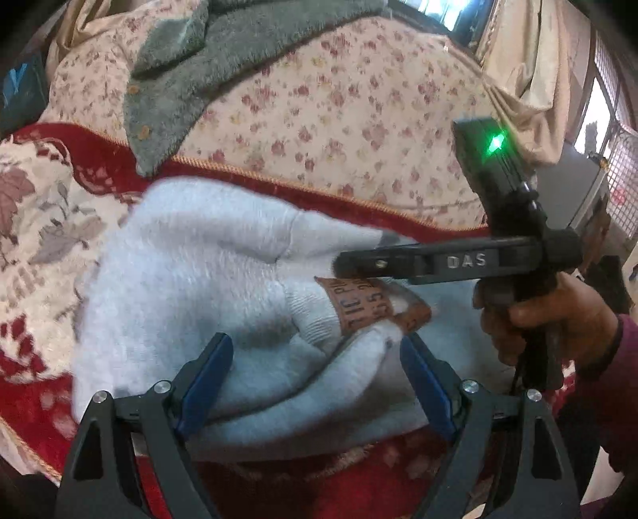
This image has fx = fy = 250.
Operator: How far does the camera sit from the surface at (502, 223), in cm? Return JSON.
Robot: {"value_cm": 11.8}
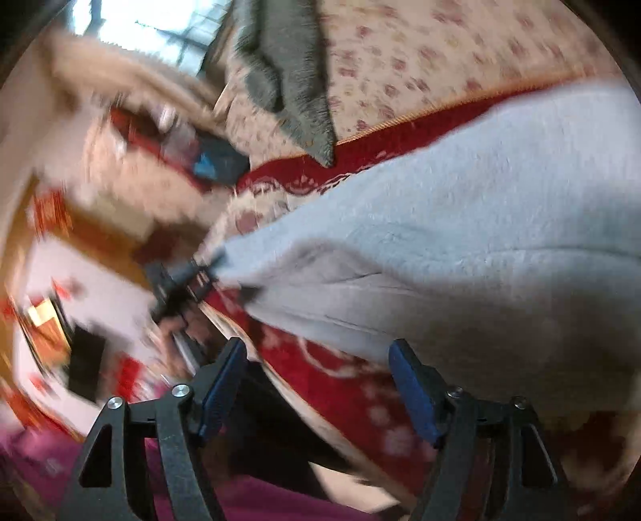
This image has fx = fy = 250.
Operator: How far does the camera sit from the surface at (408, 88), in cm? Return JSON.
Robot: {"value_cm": 32.8}
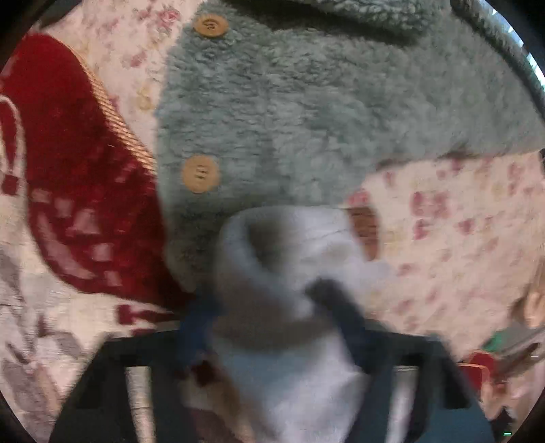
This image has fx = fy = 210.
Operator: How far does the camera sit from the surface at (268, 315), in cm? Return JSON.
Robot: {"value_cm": 9.5}
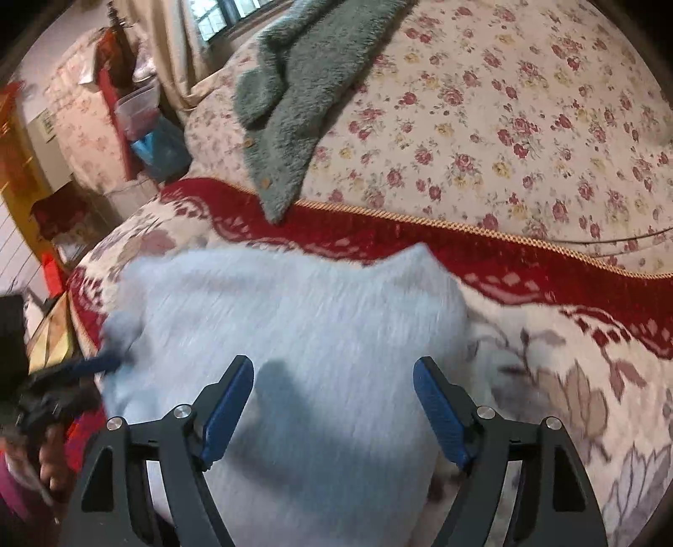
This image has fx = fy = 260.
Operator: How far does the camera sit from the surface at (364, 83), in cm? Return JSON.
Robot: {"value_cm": 34.8}
